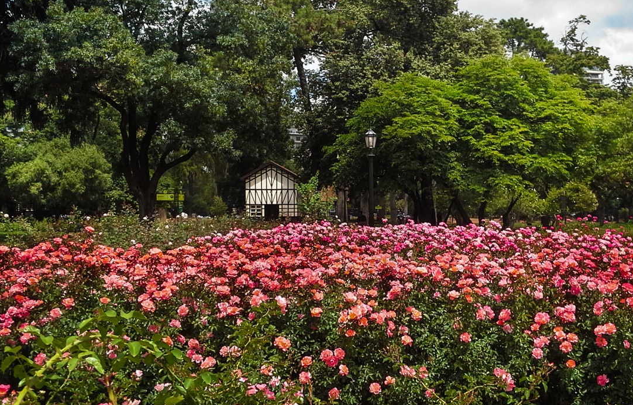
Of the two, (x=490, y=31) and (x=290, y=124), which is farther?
(x=490, y=31)

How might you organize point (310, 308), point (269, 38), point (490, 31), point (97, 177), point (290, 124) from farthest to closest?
point (97, 177) → point (490, 31) → point (290, 124) → point (269, 38) → point (310, 308)

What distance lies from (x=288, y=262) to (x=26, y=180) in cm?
3183

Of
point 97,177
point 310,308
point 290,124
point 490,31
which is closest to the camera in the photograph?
point 310,308

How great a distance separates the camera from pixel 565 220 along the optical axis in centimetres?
1693

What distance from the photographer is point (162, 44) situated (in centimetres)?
1836

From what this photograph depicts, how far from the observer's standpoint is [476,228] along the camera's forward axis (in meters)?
8.12

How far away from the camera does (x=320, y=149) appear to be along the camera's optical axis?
2796 centimetres

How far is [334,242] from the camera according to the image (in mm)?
7233

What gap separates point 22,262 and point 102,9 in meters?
13.5

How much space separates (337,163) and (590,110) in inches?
484

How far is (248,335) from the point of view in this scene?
309 centimetres

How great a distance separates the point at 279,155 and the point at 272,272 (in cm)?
2016

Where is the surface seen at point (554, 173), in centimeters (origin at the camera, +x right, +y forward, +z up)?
(820, 2046, 100)

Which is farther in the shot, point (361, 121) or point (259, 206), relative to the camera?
point (259, 206)

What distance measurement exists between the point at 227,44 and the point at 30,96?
6082mm

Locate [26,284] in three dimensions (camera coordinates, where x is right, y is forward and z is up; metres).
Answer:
(-1.95, 3.96, -0.55)

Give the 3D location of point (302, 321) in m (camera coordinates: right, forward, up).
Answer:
(-0.09, 3.66, -0.74)

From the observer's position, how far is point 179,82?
54.7ft

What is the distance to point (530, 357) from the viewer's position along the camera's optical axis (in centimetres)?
345

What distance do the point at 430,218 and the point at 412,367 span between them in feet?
71.5

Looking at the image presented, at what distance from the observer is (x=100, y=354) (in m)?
1.79

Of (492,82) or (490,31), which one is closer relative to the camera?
(492,82)
